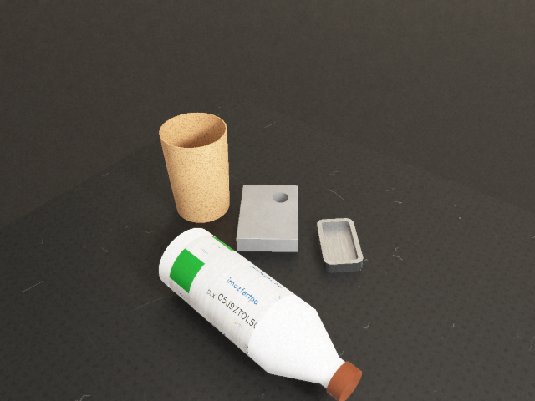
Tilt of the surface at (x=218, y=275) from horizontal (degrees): 18
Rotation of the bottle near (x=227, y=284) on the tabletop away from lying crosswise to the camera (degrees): 44
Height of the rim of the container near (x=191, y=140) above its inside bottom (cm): 10.7
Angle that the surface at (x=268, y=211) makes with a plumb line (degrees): 90
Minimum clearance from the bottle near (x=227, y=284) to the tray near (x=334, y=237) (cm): 7.4
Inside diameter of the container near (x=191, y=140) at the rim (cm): 7.1
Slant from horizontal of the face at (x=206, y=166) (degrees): 88
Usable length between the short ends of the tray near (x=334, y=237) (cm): 6.0
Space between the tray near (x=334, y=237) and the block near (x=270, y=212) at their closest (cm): 2.2
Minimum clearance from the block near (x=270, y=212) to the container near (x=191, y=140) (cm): 1.6
